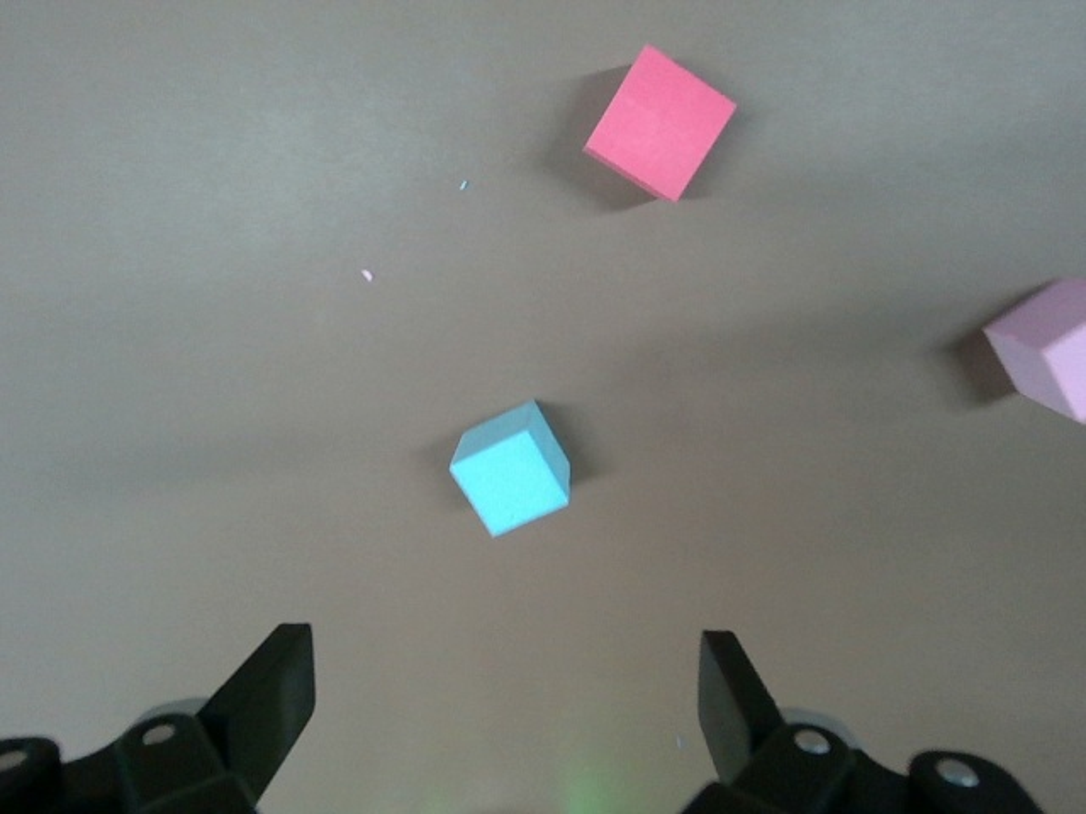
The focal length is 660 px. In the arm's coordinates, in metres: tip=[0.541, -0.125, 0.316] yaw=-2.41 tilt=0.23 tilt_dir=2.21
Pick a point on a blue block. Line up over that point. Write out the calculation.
Blue block: at (511, 465)
Spot straight below the gripper: (542, 359)
Error right in the image ≈ -0.020 m
Error up in the image ≈ -0.056 m
Image right, in the arm's axes = (cos(yaw), sin(yaw)) = (cos(-2.41), sin(-2.41)) = (-0.744, -0.668)
Image up, in the arm's axes = (-sin(yaw), cos(yaw)) = (0.668, -0.744)
Move = error right · image right + error up · image up = -0.020 · (-0.744, -0.668) + (-0.056) · (0.668, -0.744) = (-0.023, 0.055) m
New position = tip + move = (0.541, -0.125) + (-0.023, 0.055) = (0.518, -0.070) m
Length of the move = √((-0.023)² + 0.055²) = 0.060 m
Lined up already (within 0.02 m)? 0.060 ≥ 0.02, so no
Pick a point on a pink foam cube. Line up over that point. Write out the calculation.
Pink foam cube: at (666, 117)
Spot straight below the gripper: (542, 359)
Error right in the image ≈ 0.073 m
Error up in the image ≈ 0.152 m
Image right, in the arm's axes = (cos(yaw), sin(yaw)) = (cos(-2.41), sin(-2.41)) = (-0.744, -0.668)
Image up, in the arm's axes = (-sin(yaw), cos(yaw)) = (0.668, -0.744)
Move = error right · image right + error up · image up = 0.073 · (-0.744, -0.668) + 0.152 · (0.668, -0.744) = (0.047, -0.162) m
New position = tip + move = (0.541, -0.125) + (0.047, -0.162) = (0.588, -0.287) m
Length of the move = √(0.047² + (-0.162)²) = 0.169 m
Lined up already (within 0.02 m)? 0.169 ≥ 0.02, so no
